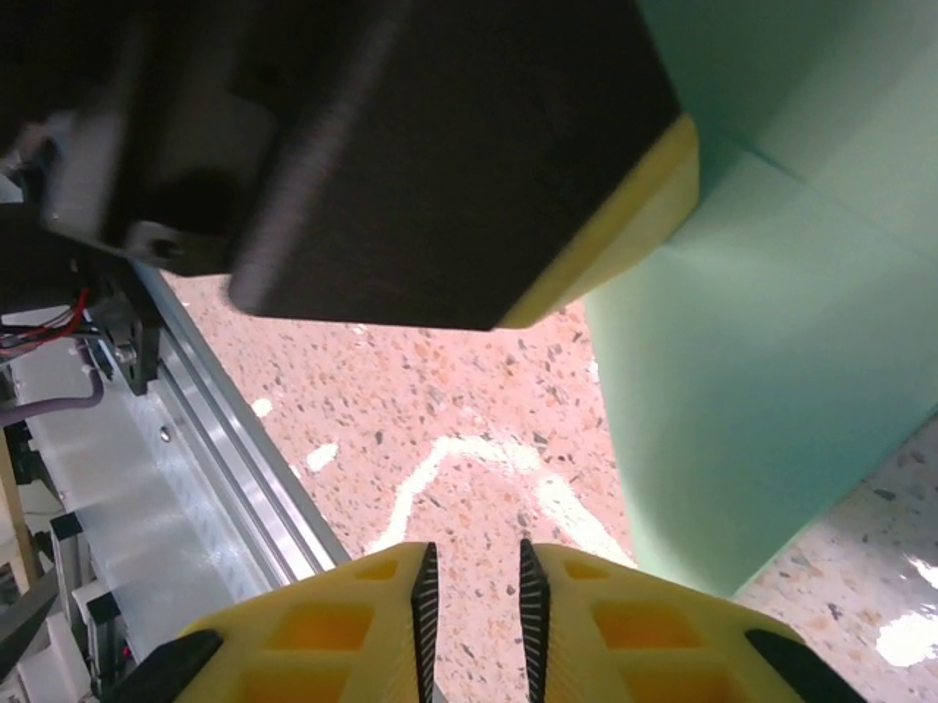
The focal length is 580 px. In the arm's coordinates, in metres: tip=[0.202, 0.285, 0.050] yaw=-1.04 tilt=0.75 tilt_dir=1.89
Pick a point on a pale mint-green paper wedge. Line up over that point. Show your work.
Pale mint-green paper wedge: at (767, 347)
Spot straight below the gripper: (617, 469)
Error right in the picture ≈ 0.026 m
Error up in the picture ≈ 0.032 m
Picture right, in the arm's axes = (cos(yaw), sin(yaw)) = (cos(-1.04), sin(-1.04)) = (0.506, -0.862)
Picture up, in the arm's axes = (-sin(yaw), cos(yaw)) = (0.862, 0.506)
Move = error right * picture right + error up * picture up = 0.026 * (0.506, -0.862) + 0.032 * (0.862, 0.506) = (0.041, -0.006) m
New position = tip + move = (0.202, 0.285) + (0.041, -0.006) = (0.243, 0.279) m
Length of the move = sqrt(0.041^2 + (-0.006)^2) = 0.041 m
Already lined up (within 0.02 m)? 0.041 >= 0.02, so no
